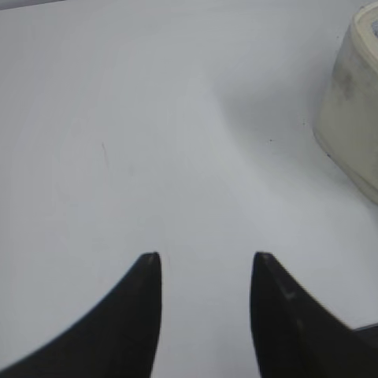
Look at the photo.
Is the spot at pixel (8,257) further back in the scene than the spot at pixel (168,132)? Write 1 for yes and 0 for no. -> 0
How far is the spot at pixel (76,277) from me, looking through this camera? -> ~14.2 in.
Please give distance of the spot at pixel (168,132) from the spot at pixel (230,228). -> ~5.6 in.
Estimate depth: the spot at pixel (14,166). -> ~16.9 in.
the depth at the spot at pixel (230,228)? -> ~14.9 in.
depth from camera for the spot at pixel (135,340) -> ~3.3 in.
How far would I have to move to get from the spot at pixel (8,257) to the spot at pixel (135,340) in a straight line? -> ~13.0 in.
